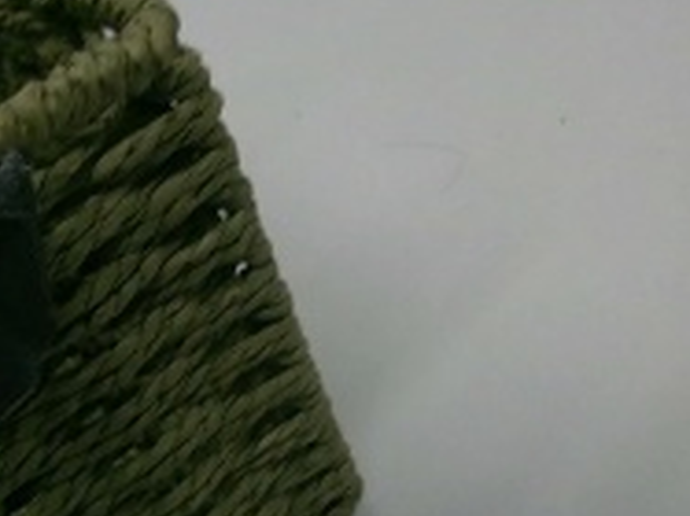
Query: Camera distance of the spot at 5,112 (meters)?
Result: About 0.082 m.
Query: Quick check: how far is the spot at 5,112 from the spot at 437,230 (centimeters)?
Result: About 17.3 cm.
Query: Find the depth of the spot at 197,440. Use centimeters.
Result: About 13.7 cm.
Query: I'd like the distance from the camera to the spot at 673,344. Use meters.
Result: About 0.195 m.
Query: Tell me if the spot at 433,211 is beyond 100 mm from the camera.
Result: Yes.
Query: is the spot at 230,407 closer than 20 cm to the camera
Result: Yes.
